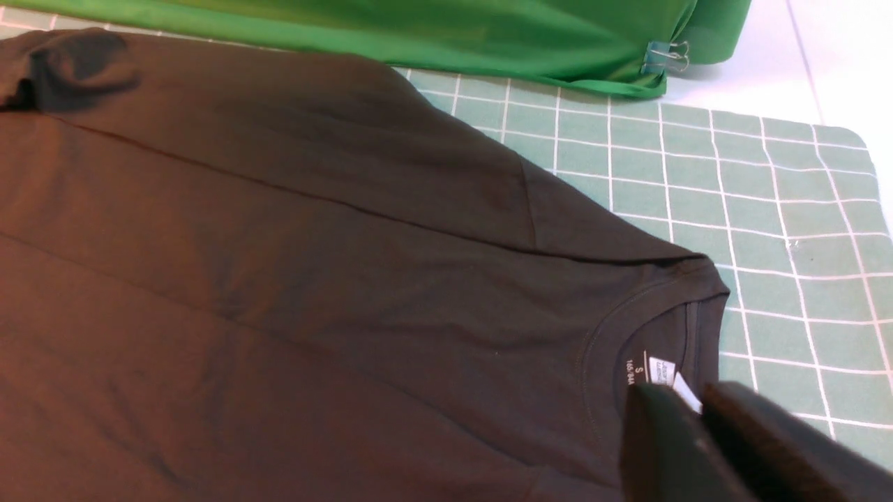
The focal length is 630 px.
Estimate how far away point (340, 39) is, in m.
0.62
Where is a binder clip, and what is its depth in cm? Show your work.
Position in the image: (665, 53)
Opposite edges: (644, 57), (688, 57)
Apparent span = 688 − 644 = 44 px
Actual span ≈ 4.2 cm
Distance from the camera = focal length × actual span / apparent span = 630 × 4.2 / 44 = 60.1 cm
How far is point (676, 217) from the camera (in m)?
0.53
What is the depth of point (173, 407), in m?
0.40
